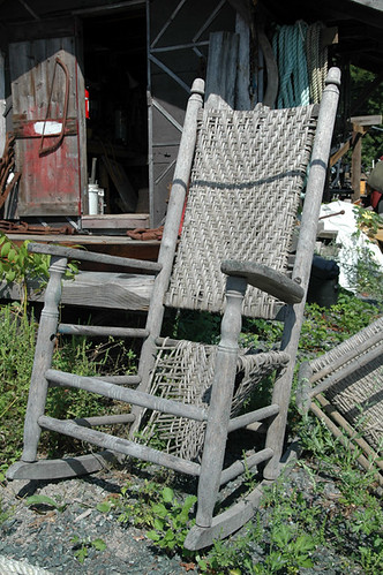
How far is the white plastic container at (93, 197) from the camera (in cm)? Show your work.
Endpoints: (92, 183), (92, 215)
Real span ~ 36.6 cm
Span in pixels = 215 - 183 = 32 px
Focal length ~ 570 px
Depth = focal length * real span / span in pixels = 570 * 36.6 / 32 = 651.9 cm
